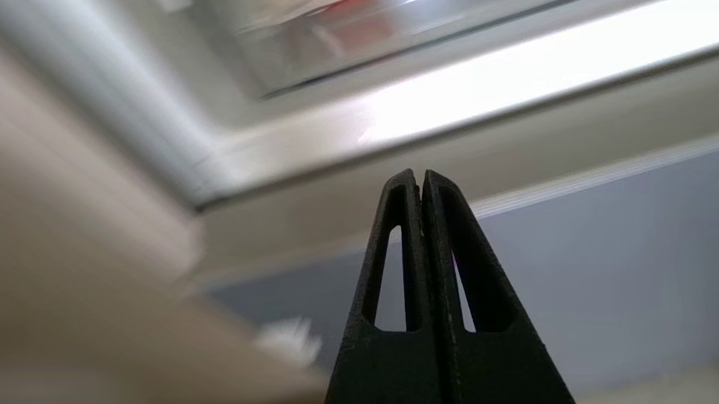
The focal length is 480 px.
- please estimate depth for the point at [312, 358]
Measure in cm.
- ~48.2 centimeters
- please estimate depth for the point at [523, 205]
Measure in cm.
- ~29.6 centimeters
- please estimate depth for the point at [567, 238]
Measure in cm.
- ~34.9 centimeters
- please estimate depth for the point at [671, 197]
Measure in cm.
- ~32.7 centimeters
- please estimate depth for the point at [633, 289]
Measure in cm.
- ~46.7 centimeters
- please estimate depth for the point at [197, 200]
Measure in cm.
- ~34.8 centimeters
